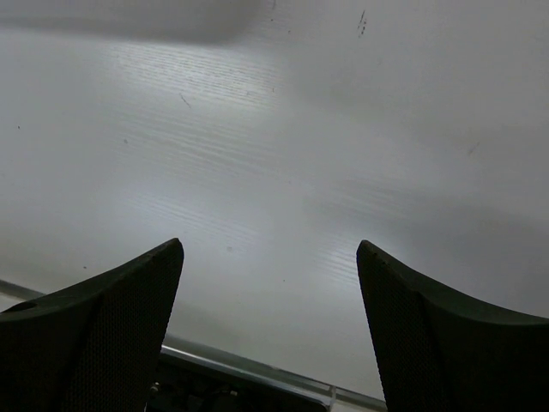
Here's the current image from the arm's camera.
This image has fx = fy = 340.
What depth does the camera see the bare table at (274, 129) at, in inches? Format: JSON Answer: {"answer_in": 11.5}
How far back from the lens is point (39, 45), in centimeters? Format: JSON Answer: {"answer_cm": 30.5}
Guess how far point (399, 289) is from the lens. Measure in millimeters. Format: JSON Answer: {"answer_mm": 94}
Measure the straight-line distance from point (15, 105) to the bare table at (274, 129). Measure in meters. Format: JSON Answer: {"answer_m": 0.257}
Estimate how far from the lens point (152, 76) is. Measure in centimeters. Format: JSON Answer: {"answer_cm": 29.6}
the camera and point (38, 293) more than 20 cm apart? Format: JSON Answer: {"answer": true}
